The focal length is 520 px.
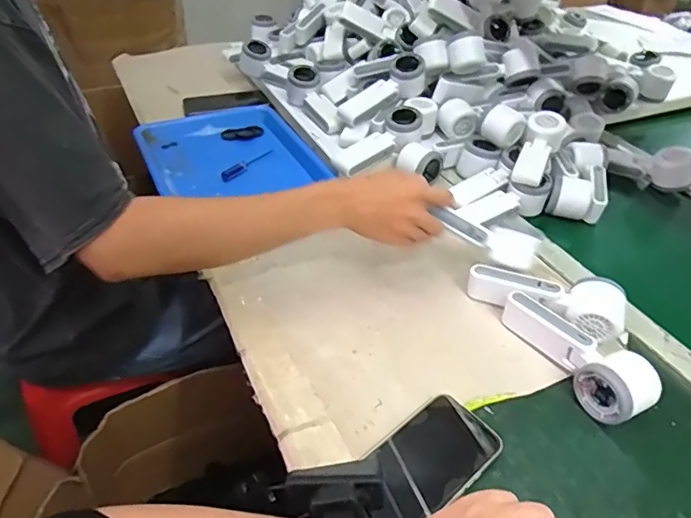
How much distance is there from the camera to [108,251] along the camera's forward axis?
49.4 cm

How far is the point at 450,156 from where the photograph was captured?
86.5cm

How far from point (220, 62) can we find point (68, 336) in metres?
0.708

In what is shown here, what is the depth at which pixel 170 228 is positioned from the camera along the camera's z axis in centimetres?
50.5

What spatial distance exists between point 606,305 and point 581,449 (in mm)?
170

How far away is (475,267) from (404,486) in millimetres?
279

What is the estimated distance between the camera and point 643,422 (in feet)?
1.698

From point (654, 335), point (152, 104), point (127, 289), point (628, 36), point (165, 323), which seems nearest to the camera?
point (654, 335)

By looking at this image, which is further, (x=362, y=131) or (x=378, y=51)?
(x=378, y=51)

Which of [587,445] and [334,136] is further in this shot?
[334,136]

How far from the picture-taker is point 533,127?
32.33 inches

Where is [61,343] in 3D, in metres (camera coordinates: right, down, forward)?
(-0.404, 0.121, 0.728)

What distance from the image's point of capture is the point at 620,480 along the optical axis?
465 mm

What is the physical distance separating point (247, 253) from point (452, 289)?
0.853 feet

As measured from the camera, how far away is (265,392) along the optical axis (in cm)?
51.7

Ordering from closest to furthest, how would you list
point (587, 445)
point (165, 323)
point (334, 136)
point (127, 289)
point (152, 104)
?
point (587, 445) → point (127, 289) → point (165, 323) → point (334, 136) → point (152, 104)

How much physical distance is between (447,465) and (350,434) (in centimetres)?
9.2

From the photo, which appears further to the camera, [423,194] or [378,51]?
[378,51]

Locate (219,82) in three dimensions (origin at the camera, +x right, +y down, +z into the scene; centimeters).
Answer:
(-28.5, -40.0, 117.0)

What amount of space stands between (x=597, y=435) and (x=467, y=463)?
0.142 meters

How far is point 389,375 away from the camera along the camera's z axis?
538 millimetres

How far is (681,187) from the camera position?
86.4 centimetres

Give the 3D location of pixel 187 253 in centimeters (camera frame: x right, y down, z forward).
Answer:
(-16.3, -0.6, 53.1)
